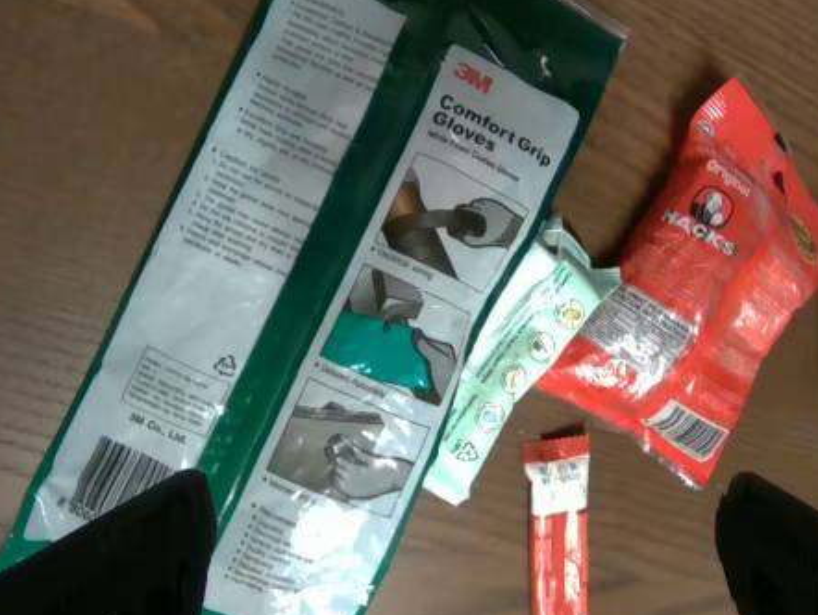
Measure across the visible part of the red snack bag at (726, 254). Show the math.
Physical size: about 15.3 cm
Edge pixels: (621, 427), (787, 156)
Apparent size = sqrt((787 - 621)^2 + (427 - 156)^2) = 318 px
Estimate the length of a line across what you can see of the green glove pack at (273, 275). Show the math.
Physical size: about 12.6 cm
Edge pixels: (161, 222), (460, 365)
Apparent size = sqrt((460 - 161)^2 + (365 - 222)^2) = 331 px
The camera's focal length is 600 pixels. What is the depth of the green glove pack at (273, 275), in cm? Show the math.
Depth = focal length * physical size / apparent size = 600 * 12.6 / 331 = 22.8 cm
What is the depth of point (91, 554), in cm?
7.0
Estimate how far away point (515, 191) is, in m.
0.24
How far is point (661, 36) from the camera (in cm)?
28.9
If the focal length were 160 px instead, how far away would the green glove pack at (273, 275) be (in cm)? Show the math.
Depth = focal length * physical size / apparent size = 160 * 12.6 / 331 = 6.1 cm
